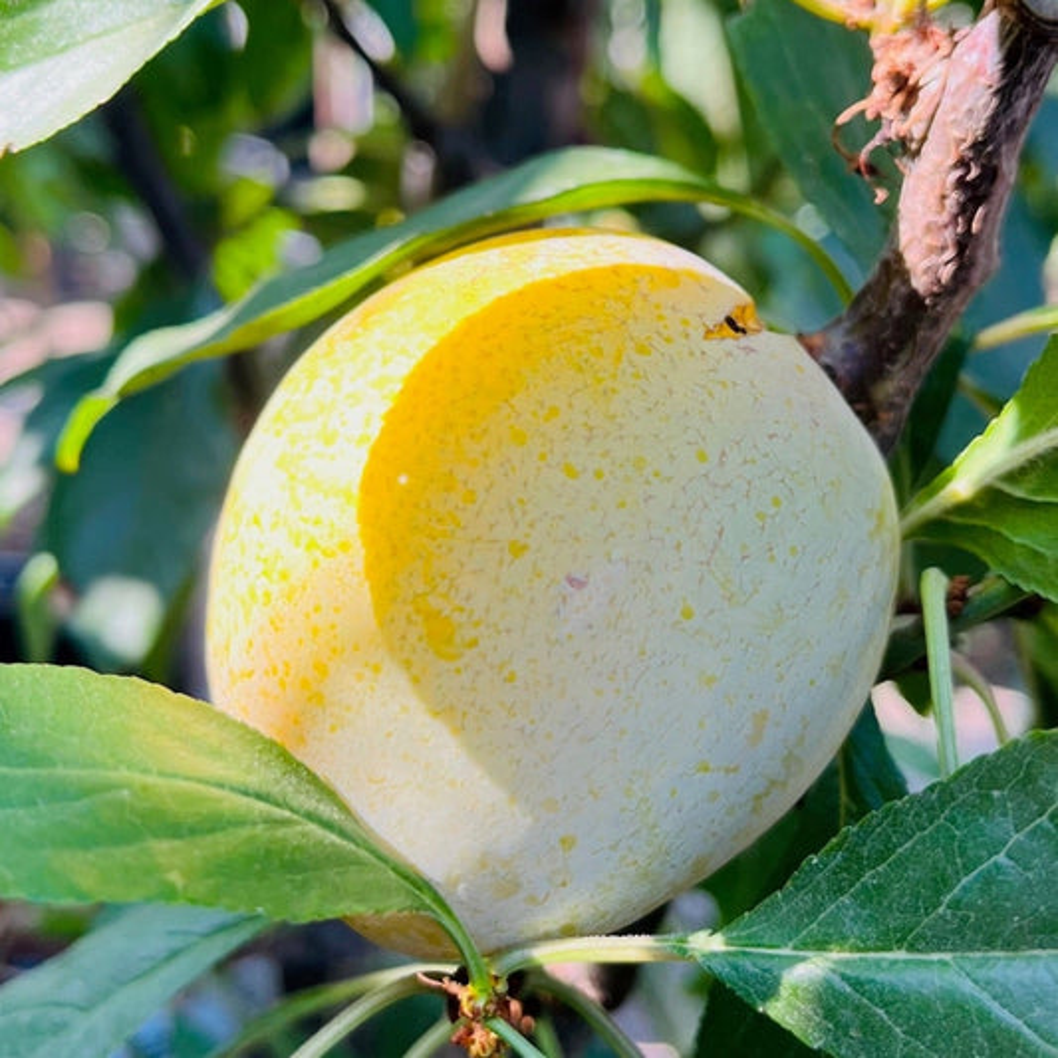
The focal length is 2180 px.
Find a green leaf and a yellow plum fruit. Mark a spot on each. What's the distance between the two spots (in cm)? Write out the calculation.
Green leaf: at (415, 243), depth: about 15.0 cm
Yellow plum fruit: at (552, 580), depth: about 12.6 cm
Offset across the image: about 2.4 cm
Depth offset = 15.0 - 12.6 = 2.4 cm
Total distance = sqrt(offset across the image^2 + depth offset^2) = sqrt(2.4^2 + 2.4^2) = 3.4 cm
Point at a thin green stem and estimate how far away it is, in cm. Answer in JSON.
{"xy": [318, 1003], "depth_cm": 15.2}
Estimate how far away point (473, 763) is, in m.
0.126
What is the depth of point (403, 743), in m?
0.127
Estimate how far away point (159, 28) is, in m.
0.127
